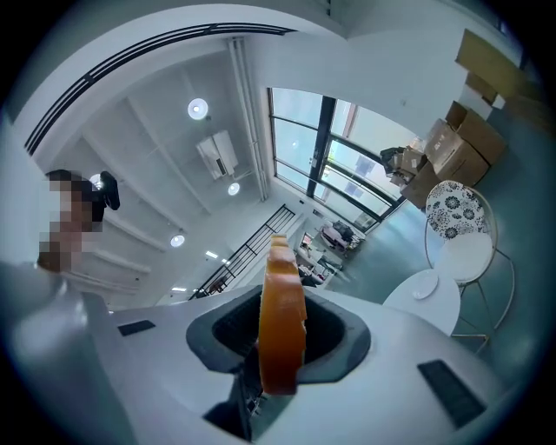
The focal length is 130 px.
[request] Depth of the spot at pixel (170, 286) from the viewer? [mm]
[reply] 4922 millimetres.
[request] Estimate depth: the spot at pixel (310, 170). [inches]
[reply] 160.7 inches.
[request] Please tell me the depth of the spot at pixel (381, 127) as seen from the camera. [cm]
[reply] 186.0 centimetres.
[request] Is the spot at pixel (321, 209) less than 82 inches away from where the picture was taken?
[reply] No.
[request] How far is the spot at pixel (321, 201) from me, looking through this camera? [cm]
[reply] 489.7 centimetres.
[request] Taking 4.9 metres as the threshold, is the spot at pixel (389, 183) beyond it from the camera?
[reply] No.
